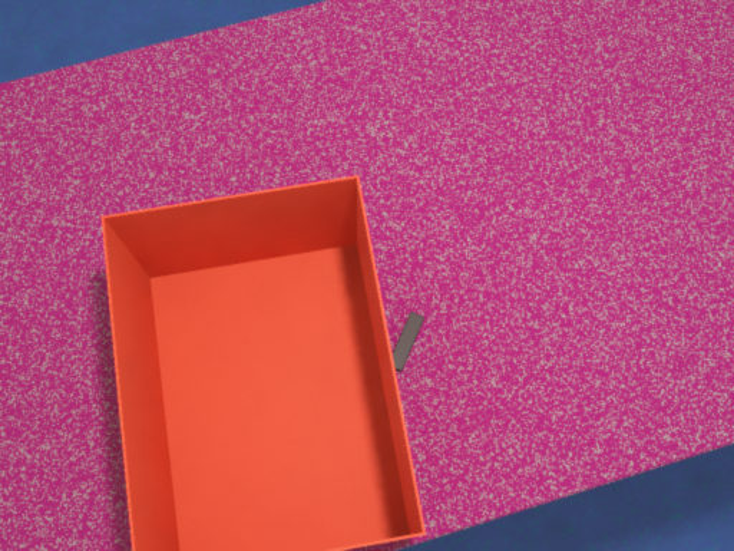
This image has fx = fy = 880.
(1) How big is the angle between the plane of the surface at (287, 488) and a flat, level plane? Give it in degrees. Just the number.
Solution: 0
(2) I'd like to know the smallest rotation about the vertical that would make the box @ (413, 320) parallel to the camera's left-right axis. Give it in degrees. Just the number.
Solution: 66
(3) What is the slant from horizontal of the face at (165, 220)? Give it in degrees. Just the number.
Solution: 90
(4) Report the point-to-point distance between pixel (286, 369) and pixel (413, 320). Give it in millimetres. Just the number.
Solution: 131
